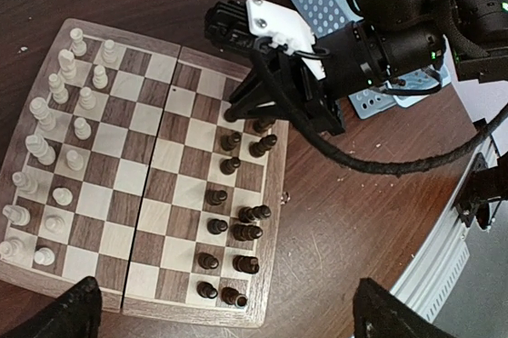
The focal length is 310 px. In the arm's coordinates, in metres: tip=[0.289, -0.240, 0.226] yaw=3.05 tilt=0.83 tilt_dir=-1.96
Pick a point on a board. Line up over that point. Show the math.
Board: pixel (154, 169)
Spot straight below the gripper: (164, 267)
Error right in the picture ≈ -0.013 m
Error up in the picture ≈ 0.092 m
Picture right, in the arm's axes = (cos(yaw), sin(yaw)) = (cos(3.05), sin(3.05)) = (-0.996, 0.091)
Picture up, in the arm's axes = (-sin(yaw), cos(yaw)) = (-0.091, -0.996)
Move = error right × picture right + error up × picture up = -0.013 × (-0.996, 0.091) + 0.092 × (-0.091, -0.996) = (0.005, -0.093) m
Target = tip + move = (0.289, -0.240) + (0.005, -0.093) = (0.294, -0.333) m
Distance to move = √(0.005² + (-0.093)²) = 0.093 m
Lined up to begin with (within 0.02 m)? 0.093 ≥ 0.02, so no
